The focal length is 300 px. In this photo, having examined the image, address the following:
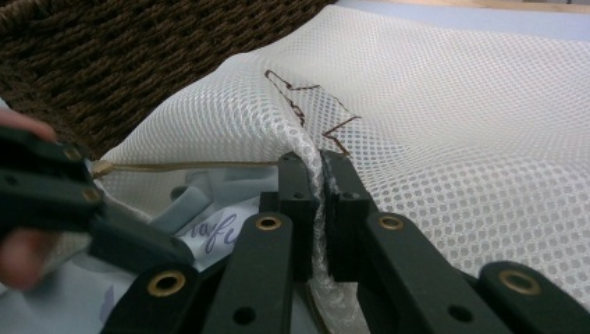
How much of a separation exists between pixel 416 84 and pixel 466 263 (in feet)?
0.588

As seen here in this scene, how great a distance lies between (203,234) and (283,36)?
0.263 metres

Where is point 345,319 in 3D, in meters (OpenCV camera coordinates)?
(0.015, 0.046, 0.090)

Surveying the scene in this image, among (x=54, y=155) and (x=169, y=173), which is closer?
(x=54, y=155)

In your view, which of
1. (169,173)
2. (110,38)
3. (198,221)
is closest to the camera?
(198,221)

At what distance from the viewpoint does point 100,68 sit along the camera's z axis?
0.682 feet

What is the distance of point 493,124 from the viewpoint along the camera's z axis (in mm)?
199

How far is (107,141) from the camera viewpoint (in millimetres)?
228

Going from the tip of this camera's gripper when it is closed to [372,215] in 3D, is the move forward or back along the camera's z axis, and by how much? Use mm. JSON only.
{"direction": "back", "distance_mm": 34}

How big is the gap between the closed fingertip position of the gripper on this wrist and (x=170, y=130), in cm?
8.5

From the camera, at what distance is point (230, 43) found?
279mm

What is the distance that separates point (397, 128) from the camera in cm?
21.3

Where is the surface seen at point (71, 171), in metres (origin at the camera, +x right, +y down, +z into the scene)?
(-0.077, 0.002, 0.104)

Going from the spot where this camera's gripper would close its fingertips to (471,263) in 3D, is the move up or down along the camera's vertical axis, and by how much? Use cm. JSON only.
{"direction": "down", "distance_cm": 2.6}

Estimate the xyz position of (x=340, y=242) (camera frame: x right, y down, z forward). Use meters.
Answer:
(0.012, 0.020, 0.081)

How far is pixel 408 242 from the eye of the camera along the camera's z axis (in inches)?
2.61

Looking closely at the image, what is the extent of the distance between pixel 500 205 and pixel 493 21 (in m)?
0.262

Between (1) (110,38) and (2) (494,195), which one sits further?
(1) (110,38)

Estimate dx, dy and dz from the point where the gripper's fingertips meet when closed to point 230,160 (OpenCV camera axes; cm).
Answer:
(-3.8, -0.9, 2.6)

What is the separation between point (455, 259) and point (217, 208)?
3.81 inches

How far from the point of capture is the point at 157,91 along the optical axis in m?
0.244

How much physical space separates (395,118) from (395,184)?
112 millimetres

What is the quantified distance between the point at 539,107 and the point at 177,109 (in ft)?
0.748

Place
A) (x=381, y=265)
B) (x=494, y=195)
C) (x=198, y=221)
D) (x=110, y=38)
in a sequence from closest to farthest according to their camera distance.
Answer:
(x=381, y=265) < (x=494, y=195) < (x=198, y=221) < (x=110, y=38)

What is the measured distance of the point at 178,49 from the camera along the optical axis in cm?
24.5

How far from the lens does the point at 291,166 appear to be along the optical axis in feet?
0.323

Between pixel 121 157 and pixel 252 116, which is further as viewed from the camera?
pixel 121 157
